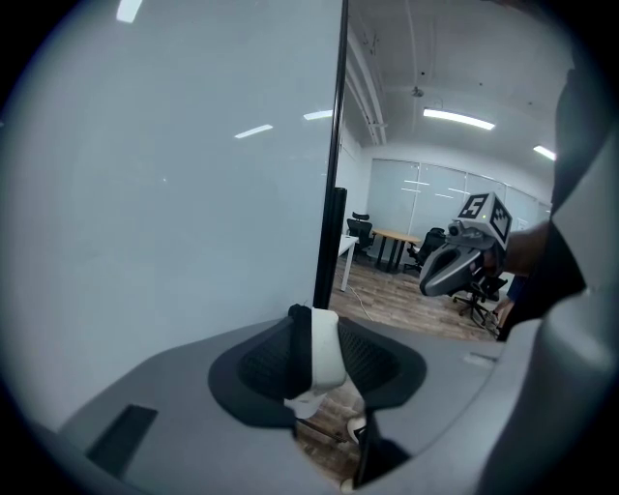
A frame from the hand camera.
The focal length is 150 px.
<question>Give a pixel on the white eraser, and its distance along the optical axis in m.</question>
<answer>x=328, y=357, 0.09m</answer>
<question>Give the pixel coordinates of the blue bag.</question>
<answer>I don't see any blue bag in this image.</answer>
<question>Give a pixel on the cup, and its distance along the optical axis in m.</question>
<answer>The camera can't see the cup from here.</answer>
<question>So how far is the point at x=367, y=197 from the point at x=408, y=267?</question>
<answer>About 1.90m.</answer>
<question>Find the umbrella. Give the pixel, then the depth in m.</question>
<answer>This photo doesn't show any umbrella.</answer>
